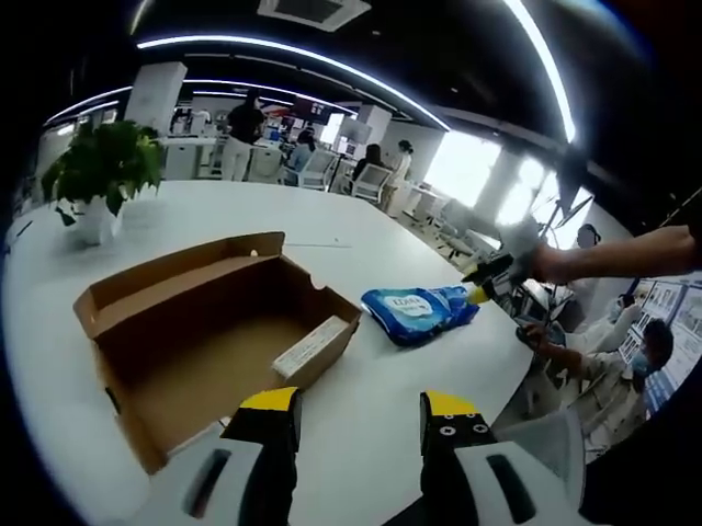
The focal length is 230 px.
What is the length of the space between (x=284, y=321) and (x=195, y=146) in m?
3.071

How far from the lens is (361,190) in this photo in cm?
291.0

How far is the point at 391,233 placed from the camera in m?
0.892

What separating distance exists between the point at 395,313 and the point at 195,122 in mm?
5355

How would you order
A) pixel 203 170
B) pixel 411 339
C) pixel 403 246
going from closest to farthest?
pixel 411 339 → pixel 403 246 → pixel 203 170

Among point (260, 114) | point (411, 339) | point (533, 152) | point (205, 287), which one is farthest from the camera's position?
point (533, 152)

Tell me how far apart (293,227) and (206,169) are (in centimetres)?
277.8

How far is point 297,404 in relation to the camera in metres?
0.095

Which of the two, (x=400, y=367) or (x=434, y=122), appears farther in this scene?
(x=434, y=122)

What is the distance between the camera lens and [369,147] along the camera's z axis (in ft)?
9.005

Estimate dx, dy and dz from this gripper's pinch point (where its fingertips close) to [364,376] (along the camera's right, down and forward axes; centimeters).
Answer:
(0.8, 8.0, 18.8)

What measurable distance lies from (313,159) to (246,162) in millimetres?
802

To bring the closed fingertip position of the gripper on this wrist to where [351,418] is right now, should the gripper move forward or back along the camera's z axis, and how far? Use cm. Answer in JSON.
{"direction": "forward", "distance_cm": 12.7}

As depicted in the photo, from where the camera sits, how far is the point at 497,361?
44.9 centimetres

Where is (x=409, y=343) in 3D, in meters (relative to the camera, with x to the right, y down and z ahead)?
(0.086, 0.104, 0.395)

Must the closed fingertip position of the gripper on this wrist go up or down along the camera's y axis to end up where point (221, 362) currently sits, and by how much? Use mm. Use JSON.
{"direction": "down", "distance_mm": 46}

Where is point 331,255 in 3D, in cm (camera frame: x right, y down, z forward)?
(-7.3, -7.2, 57.2)

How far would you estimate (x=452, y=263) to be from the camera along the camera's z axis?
294.7 cm

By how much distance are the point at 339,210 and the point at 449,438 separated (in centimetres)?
93.6

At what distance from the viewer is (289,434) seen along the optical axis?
7.2cm

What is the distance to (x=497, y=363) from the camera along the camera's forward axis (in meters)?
0.441

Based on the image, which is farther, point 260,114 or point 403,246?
point 260,114

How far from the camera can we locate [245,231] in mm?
524

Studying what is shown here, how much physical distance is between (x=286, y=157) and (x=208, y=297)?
9.712 ft

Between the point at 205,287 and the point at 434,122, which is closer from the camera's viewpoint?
the point at 205,287

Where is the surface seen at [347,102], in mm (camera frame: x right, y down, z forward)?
(-378, -4949, 4818)

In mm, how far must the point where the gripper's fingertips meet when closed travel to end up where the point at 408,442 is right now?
201
